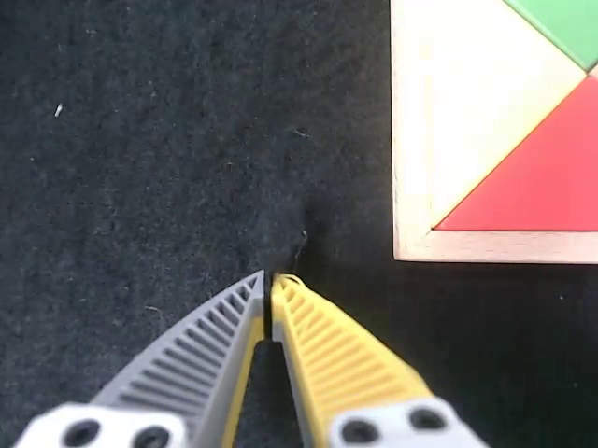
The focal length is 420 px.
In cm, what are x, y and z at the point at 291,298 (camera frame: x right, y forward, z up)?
(0.1, 11.8, -2.2)

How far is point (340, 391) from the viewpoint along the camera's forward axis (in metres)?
0.083

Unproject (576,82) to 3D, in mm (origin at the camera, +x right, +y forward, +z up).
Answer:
(93, 137, 44)

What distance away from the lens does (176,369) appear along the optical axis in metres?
0.087

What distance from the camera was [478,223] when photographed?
5.34 inches

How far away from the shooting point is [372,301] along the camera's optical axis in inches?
5.40

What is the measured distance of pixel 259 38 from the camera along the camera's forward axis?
0.493 ft

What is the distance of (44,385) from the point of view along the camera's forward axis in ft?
0.468

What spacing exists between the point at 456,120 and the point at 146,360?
11.6 cm

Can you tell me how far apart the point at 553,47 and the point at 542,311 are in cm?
8.6

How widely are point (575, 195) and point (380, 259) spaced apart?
6.4 cm

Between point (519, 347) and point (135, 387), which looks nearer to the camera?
point (135, 387)

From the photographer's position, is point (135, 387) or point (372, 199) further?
point (372, 199)

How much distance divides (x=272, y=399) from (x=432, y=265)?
6.7 centimetres

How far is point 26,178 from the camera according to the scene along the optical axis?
151 mm

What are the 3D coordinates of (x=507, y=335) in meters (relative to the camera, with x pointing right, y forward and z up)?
(0.068, 0.133, -0.037)

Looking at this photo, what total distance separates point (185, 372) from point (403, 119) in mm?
103

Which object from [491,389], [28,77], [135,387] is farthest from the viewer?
[28,77]

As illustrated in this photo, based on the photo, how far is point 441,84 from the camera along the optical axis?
0.142m

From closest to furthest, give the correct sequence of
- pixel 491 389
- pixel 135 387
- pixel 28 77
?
pixel 135 387 < pixel 491 389 < pixel 28 77

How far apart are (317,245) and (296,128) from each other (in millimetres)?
41

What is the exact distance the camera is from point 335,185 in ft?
0.467

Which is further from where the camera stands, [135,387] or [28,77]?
[28,77]
